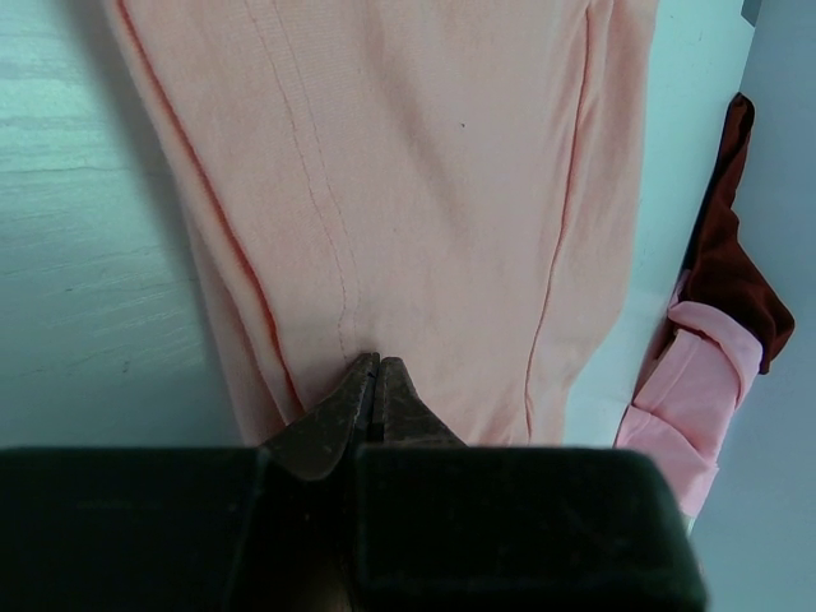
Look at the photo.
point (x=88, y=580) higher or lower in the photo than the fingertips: lower
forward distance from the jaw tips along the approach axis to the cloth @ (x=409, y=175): 3 cm
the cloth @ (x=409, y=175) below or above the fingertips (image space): above
